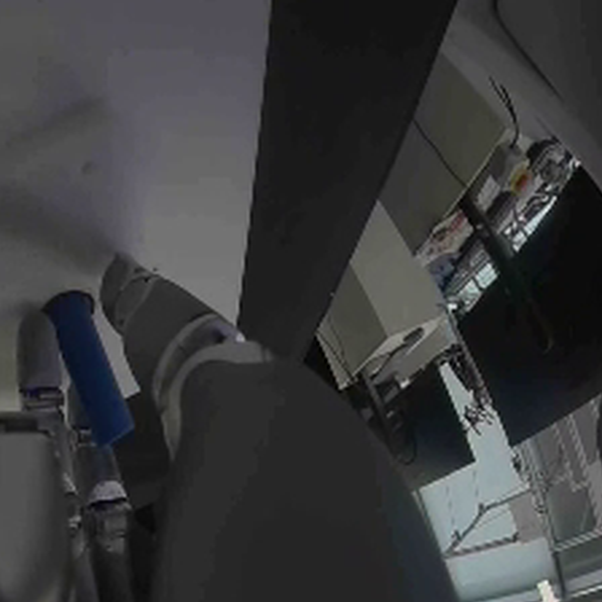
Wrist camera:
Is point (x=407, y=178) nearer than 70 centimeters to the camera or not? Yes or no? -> No.
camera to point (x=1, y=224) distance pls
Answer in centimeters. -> Maybe 7.9 centimeters.
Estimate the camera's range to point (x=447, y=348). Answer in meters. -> 2.466 meters from the camera.
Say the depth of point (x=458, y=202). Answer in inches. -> Depth: 39.7 inches.
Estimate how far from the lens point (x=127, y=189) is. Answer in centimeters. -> Depth: 10.8 centimeters.
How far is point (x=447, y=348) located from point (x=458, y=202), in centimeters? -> 162.1 centimeters or so.
